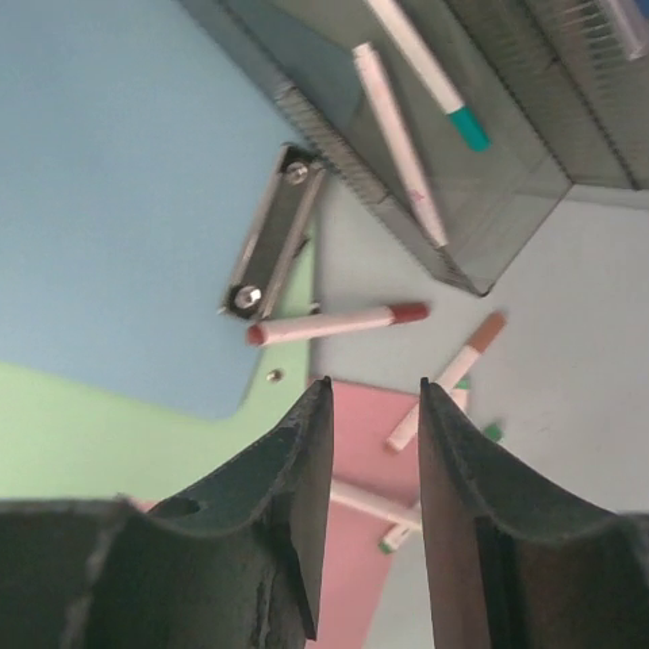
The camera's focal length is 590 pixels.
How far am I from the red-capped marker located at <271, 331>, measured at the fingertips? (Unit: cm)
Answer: 17.9 cm in a straight line.
